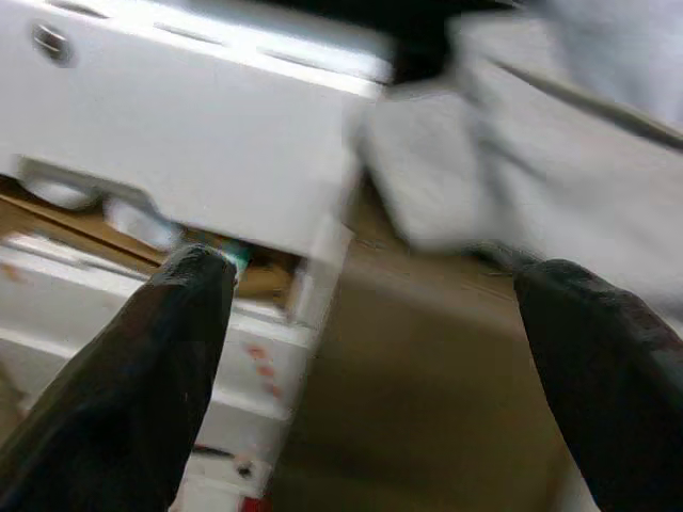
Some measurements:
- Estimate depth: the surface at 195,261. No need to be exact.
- 8 centimetres
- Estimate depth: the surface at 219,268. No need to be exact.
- 9 centimetres
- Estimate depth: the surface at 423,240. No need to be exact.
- 19 centimetres
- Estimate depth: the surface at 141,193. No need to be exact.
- 35 centimetres
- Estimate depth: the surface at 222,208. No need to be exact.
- 35 centimetres
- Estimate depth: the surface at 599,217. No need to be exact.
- 19 centimetres
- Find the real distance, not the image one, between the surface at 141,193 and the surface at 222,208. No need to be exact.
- 7 centimetres
